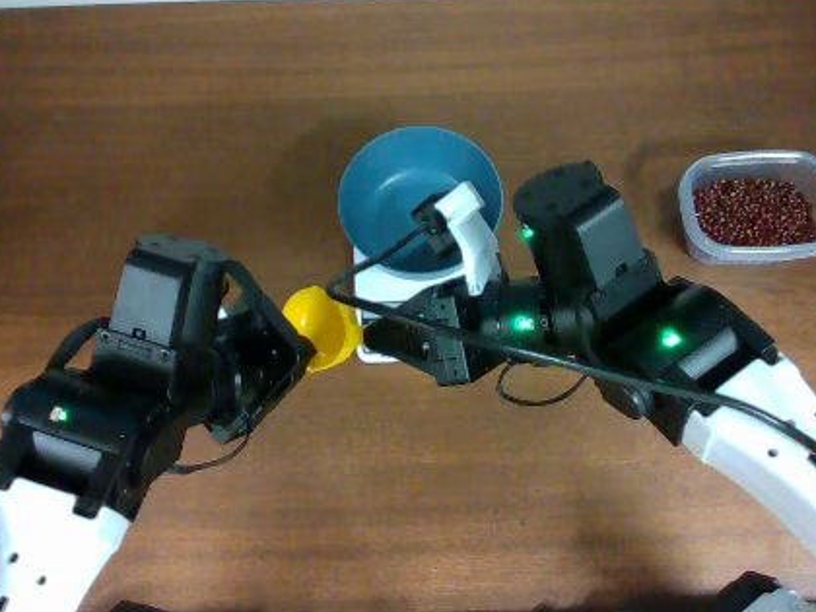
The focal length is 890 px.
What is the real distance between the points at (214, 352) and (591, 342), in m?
0.245
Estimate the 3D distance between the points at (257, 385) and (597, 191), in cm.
27.0
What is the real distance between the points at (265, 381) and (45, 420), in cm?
18.3
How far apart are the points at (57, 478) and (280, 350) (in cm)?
19.5
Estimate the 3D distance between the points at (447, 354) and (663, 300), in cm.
14.3
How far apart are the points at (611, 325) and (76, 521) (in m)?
0.317
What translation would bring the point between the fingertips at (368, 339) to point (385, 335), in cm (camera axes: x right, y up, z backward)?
1.3, 0.3, 0.4
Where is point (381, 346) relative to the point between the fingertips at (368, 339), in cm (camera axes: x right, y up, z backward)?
1.1, -0.5, 1.3
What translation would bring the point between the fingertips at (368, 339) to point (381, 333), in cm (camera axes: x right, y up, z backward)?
1.1, 0.6, 1.5
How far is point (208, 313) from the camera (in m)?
0.542
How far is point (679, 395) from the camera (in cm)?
48.1
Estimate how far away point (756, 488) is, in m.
0.480
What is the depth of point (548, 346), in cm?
58.3
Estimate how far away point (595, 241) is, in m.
0.510
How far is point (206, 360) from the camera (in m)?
0.578
